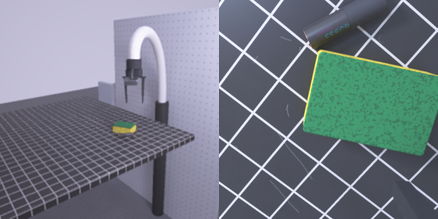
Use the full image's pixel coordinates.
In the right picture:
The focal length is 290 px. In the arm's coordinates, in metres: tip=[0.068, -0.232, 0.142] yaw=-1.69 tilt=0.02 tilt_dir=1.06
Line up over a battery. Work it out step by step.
Battery: at (346, 18)
Spot straight below the gripper: (308, 113)
Offset right in the image ≈ 0.028 m
Offset up in the image ≈ 0.070 m
Image right, in the arm's axes = (cos(yaw), sin(yaw)) = (cos(-1.69), sin(-1.69)) = (-0.119, -0.993)
Image up, in the arm's axes = (-sin(yaw), cos(yaw)) = (0.993, -0.119)
Move = offset right · image right + offset up · image up = 0.028 · (-0.119, -0.993) + 0.070 · (0.993, -0.119) = (0.066, -0.036) m
Goal = tip + move = (0.068, -0.232) + (0.066, -0.036) = (0.134, -0.268) m
Length of the move = √(0.066² + (-0.036)²) = 0.075 m
Lined up before the move (within 0.02 m)? 0.075 ≥ 0.02, so no
